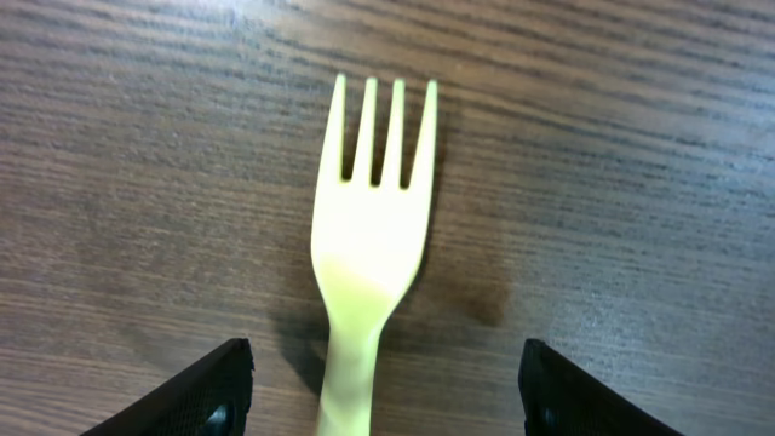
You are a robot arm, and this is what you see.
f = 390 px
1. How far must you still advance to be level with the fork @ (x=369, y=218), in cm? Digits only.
0.8
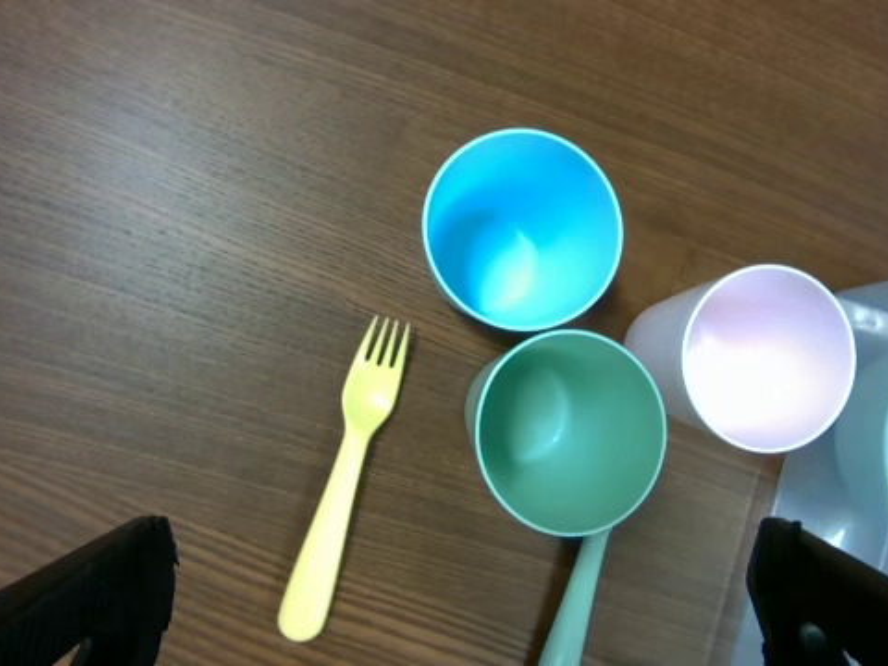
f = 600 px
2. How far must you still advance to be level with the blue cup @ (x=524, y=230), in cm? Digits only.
22.6
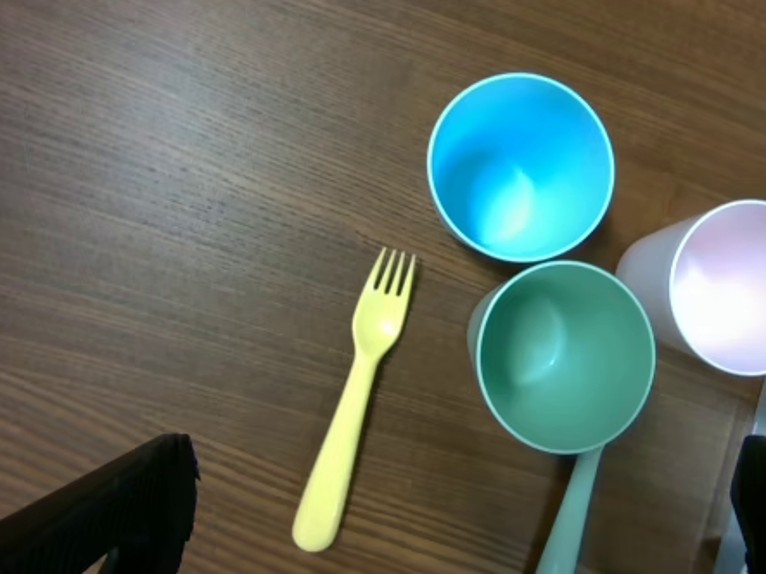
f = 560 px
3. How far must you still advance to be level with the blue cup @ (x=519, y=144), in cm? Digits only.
21.4
